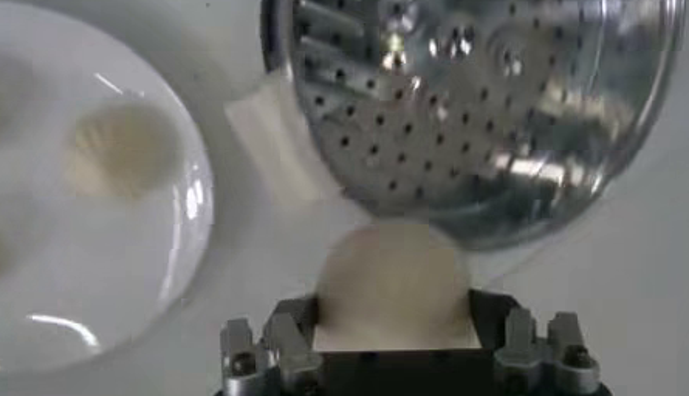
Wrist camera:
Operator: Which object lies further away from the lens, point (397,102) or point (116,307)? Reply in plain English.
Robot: Depth comparison of point (397,102) and point (116,307): the farther is point (116,307).
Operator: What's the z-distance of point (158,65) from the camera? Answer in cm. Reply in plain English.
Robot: The distance between the lens and point (158,65) is 47.2 centimetres.
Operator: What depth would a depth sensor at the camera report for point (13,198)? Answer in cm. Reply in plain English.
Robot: Point (13,198) lies at roughly 46.6 centimetres from the camera.
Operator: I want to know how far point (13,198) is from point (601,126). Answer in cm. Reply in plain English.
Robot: In the real scene, point (13,198) and point (601,126) are separated by 50.7 centimetres, point to point.
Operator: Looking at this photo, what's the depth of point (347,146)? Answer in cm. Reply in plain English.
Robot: The z-distance from the camera to point (347,146) is 38.5 centimetres.
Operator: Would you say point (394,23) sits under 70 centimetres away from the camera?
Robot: yes
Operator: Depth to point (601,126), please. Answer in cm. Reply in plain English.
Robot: In this image, the depth of point (601,126) is roughly 40.1 centimetres.
